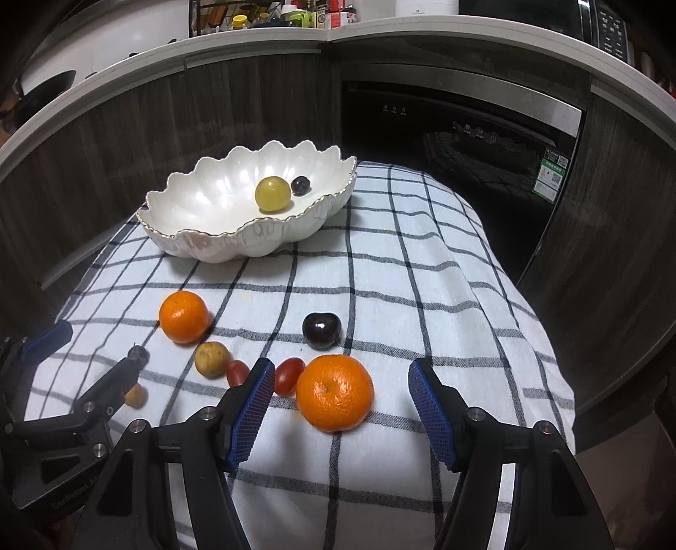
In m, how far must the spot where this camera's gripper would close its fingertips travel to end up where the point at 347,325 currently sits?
0.078

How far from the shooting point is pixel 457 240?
282 millimetres

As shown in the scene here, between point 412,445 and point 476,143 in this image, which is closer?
point 412,445

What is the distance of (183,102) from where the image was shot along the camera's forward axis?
38.9 cm

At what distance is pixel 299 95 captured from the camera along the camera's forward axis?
550 millimetres

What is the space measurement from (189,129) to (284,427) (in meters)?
0.636

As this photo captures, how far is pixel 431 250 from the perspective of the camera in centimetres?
26.6

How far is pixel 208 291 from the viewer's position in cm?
23.6

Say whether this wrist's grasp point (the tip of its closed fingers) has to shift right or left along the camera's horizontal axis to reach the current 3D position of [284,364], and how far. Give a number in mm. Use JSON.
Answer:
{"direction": "left", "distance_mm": 39}

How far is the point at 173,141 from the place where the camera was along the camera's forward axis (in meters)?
0.437

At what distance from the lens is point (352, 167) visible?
0.966 ft

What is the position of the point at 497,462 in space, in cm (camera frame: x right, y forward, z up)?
(4.3, 5.1, -4.7)

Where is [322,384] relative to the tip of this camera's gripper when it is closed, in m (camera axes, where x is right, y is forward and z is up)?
(-0.012, 0.010, -0.015)

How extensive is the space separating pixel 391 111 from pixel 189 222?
48.8 centimetres

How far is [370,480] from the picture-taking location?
12.3 centimetres

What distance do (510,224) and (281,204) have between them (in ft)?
1.317

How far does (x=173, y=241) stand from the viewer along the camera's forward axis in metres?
0.204

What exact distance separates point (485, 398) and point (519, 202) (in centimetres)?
38.5

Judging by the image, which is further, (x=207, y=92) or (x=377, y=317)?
(x=207, y=92)

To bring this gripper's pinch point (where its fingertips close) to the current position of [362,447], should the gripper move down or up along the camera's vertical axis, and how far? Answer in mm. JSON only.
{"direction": "down", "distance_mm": 59}

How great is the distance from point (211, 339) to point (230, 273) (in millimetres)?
84

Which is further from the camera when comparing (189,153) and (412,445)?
(189,153)

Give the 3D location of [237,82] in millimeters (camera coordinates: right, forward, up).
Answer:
(-246, 432, 496)

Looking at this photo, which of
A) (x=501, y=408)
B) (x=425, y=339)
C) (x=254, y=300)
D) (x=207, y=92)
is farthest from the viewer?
(x=207, y=92)

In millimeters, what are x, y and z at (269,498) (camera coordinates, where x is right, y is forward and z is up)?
(-42, 113, -121)

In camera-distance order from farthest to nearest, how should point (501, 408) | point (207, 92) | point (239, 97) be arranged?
point (239, 97) → point (207, 92) → point (501, 408)

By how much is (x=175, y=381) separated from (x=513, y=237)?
54.2cm
